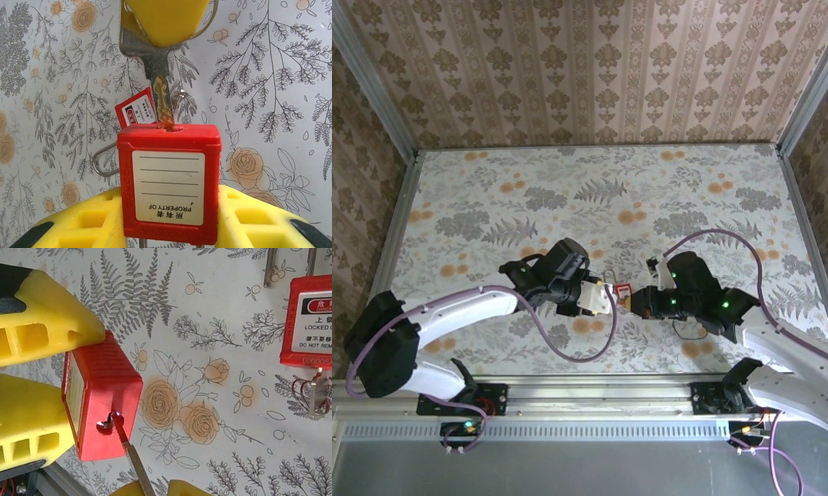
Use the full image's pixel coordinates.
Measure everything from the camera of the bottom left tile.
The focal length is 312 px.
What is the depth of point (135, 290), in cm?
26.9
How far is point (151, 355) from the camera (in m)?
0.254
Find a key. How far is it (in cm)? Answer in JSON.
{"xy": [134, 459], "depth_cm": 9.2}
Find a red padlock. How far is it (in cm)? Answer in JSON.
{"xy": [100, 395], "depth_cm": 10.8}
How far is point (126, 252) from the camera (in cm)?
27.9
